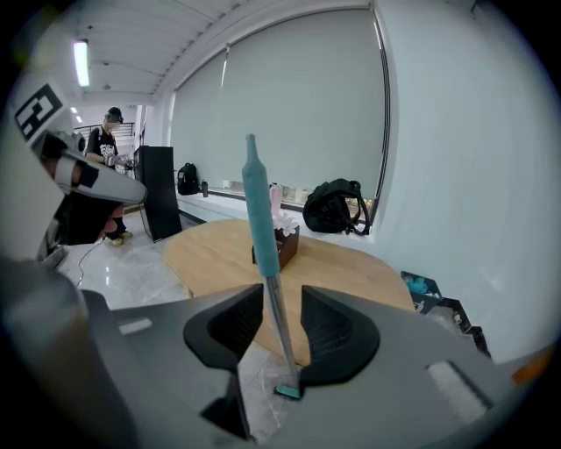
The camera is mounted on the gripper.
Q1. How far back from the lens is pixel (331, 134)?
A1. 84.4 centimetres.

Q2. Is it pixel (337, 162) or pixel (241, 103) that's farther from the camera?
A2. Pixel (241, 103).

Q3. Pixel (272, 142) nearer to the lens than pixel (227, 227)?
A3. No.

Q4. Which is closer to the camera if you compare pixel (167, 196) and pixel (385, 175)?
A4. Pixel (385, 175).

